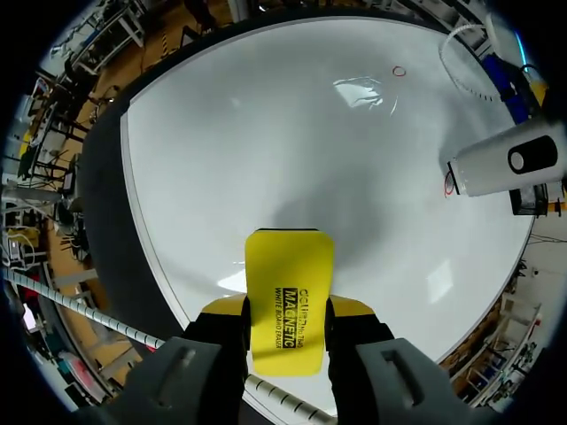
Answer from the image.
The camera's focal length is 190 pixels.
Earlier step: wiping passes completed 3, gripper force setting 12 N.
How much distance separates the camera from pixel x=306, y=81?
6.4 inches
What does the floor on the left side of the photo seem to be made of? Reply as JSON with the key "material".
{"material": "wood"}
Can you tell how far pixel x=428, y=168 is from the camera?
6.2 inches
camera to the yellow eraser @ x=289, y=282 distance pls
3.7 inches
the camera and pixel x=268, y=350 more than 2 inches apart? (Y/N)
Y
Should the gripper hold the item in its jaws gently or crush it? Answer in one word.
Gently
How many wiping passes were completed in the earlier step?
3 passes
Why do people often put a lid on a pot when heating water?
A lid keeps heat and steam in, so the water boils sooner.
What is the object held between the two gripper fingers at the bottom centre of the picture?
It is a magnetic whiteboard eraser.
